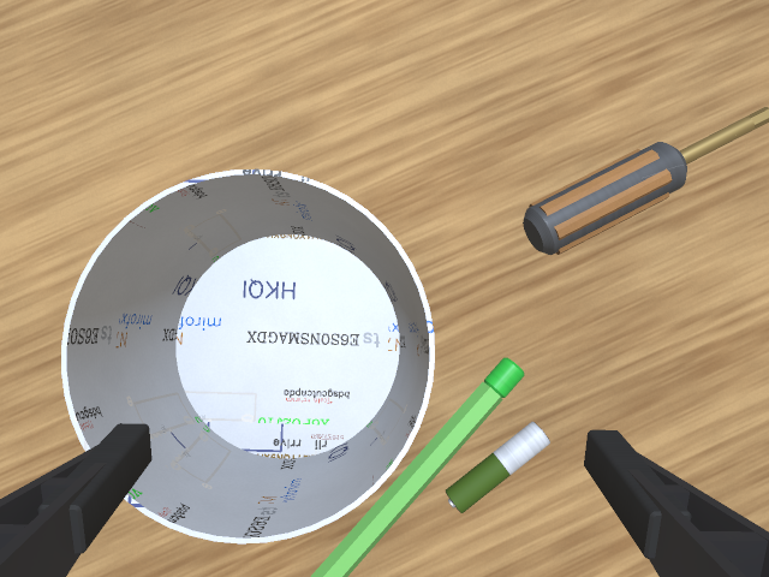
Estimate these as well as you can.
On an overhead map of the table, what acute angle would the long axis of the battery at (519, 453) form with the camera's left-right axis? 37°
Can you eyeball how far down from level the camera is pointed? 86°
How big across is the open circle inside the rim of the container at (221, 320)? 97 mm
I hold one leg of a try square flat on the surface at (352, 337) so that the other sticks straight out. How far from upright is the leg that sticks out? 0°
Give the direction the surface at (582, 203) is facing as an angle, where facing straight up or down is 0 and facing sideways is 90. 7°
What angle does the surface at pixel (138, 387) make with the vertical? 4°
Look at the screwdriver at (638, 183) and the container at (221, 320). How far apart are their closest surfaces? 57 mm
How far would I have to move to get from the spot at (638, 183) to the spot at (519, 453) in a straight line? 112 mm
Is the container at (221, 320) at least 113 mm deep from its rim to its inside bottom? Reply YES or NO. NO
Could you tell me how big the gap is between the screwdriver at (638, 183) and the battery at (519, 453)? 66 mm
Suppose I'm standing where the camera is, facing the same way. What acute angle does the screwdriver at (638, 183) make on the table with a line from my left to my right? 27°
